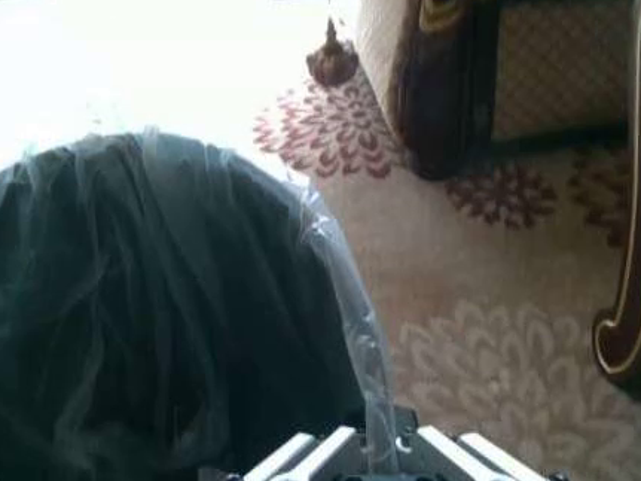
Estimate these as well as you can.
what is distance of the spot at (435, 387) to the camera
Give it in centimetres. 63.9
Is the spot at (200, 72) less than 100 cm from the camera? No.
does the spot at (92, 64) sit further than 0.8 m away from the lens Yes.
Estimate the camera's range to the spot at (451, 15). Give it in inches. 34.5
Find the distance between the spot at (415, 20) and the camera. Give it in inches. 35.6
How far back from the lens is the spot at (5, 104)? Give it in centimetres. 162.0
